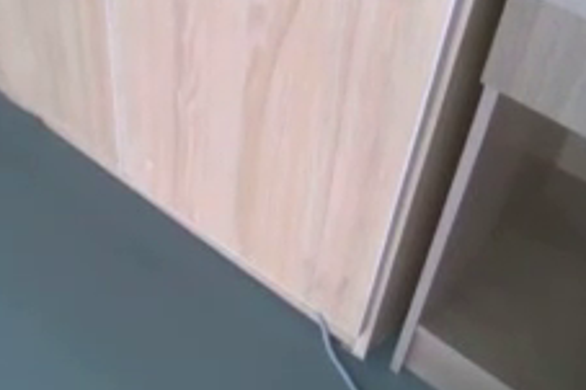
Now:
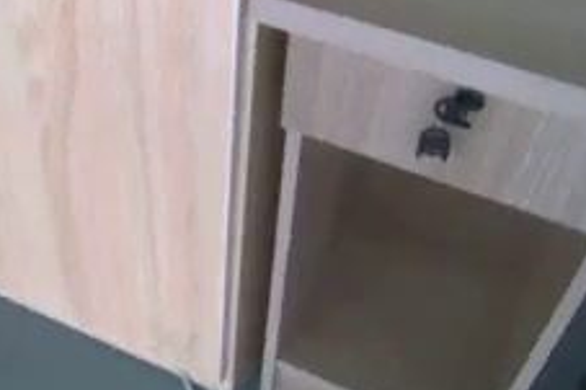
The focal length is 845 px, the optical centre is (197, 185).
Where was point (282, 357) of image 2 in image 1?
[424, 323]
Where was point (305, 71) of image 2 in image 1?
[518, 27]
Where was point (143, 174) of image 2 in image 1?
[336, 110]
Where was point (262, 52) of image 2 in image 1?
[480, 3]
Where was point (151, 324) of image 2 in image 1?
[306, 263]
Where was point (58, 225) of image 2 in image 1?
[242, 151]
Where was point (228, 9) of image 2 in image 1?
out of view
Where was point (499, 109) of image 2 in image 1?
out of view
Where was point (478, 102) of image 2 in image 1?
out of view
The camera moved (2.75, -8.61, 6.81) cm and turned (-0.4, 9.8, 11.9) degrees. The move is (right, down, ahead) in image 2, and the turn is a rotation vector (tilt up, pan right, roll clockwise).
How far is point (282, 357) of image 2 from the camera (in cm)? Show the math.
Same point in image 1: (424, 323)
Lens distortion: small
With the camera's turn undone = (424, 323) rotated by (0.4, -9.8, -11.9) degrees = (297, 279)
Shift in y = 279 - 357 = -78 px
Pixels from centre = 279 - 185 = 94 px
Depth = (focal length × move down - pixels from centre × move ahead) / shift = (845 × (-8.61) - 94 × 6.81) / (-78) = (-7275.45 - 640.14) / (-78) = -7915.59 / (-78) = 101.5 cm
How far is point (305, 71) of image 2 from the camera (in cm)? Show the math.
Same point in image 1: (518, 27)
Lens distortion: small
With the camera's turn undone = (518, 27) rotated by (0.4, -9.8, -11.9) degrees = (325, -18)
Shift in y = -18 - 71 = -89 px
Pixels from centre = -18 - 185 = -203 px
Depth = (focal length × move down - pixels from centre × move ahead) / shift = (845 × (-8.61) - (-203) × 6.81) / (-89) = (-7275.45 - (-1382.43)) / (-89) = -5893.02 / (-89) = 66.2 cm
